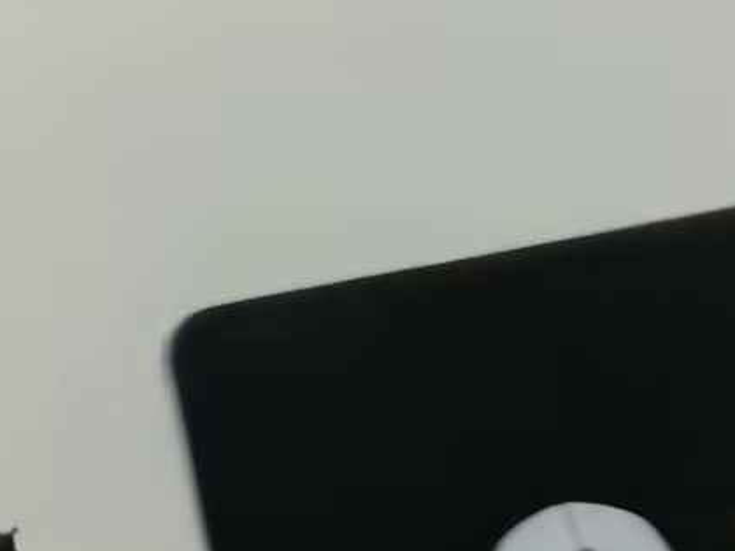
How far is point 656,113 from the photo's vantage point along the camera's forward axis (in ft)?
1.249

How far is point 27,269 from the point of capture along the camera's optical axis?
33.9 cm

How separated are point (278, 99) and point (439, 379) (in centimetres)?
10.9

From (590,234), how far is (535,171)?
0.094ft

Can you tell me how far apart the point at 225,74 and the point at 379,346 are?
0.106 meters

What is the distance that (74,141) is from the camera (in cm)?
35.0

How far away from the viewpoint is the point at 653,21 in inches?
15.25

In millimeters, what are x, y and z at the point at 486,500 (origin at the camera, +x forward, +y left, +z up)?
(338, -38, -71)

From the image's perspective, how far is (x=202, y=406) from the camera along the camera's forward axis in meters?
0.333

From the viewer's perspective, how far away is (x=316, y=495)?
0.332 metres

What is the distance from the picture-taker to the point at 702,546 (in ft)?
1.124

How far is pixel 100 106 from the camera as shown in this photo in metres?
0.353

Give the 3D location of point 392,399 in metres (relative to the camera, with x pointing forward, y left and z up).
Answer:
(0.341, -0.008, -0.040)

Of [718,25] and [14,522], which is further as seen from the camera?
[718,25]

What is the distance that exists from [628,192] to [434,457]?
11.6 cm

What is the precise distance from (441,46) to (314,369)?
0.123 m

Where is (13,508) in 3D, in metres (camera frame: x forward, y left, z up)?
(0.324, 0.108, -0.071)

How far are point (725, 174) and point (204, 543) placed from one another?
217mm

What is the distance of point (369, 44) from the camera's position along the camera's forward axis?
1.216ft
